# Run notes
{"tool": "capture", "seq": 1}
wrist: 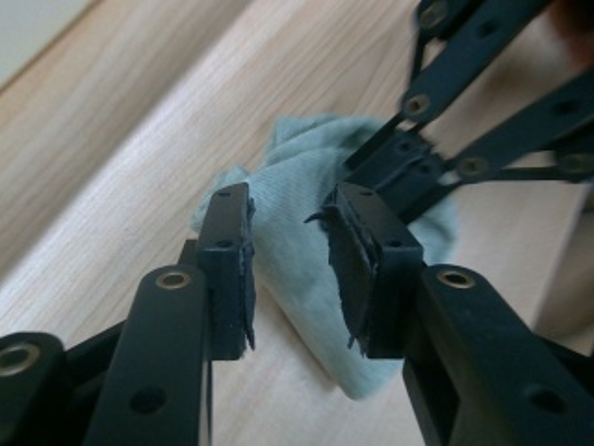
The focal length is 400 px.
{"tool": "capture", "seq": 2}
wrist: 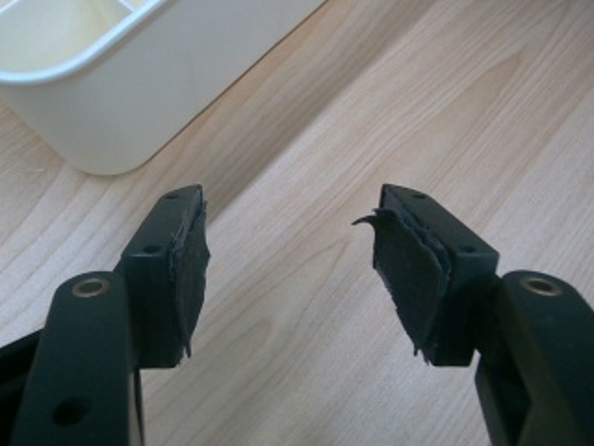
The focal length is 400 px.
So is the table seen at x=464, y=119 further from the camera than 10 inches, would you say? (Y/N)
N
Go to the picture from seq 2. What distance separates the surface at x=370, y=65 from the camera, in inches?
roughly 8.3 inches
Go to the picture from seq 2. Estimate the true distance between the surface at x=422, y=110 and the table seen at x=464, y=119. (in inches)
roughly 0.8 inches
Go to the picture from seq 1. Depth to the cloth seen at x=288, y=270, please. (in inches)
roughly 4.6 inches
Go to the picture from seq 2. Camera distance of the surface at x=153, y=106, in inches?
roughly 5.8 inches
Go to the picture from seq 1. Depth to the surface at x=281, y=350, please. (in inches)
roughly 5.5 inches
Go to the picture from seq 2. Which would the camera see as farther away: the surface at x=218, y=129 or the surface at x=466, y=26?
the surface at x=466, y=26
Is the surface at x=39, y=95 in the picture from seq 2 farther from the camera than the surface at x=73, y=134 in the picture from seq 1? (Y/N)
N
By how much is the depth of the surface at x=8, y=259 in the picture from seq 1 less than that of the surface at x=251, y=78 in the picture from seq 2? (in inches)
3.2 inches
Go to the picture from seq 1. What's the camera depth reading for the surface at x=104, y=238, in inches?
roughly 5.1 inches
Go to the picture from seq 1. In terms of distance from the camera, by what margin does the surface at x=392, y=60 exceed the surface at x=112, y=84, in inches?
roughly 1.7 inches
